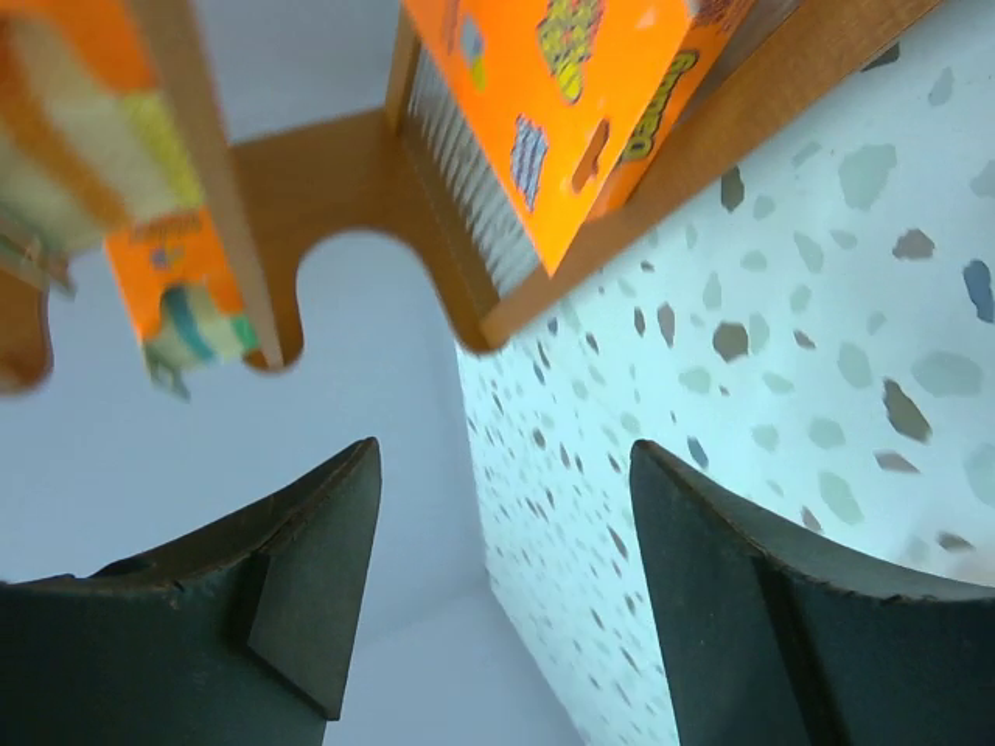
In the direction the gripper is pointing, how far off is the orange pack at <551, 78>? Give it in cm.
8.6 cm
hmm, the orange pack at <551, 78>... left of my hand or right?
right
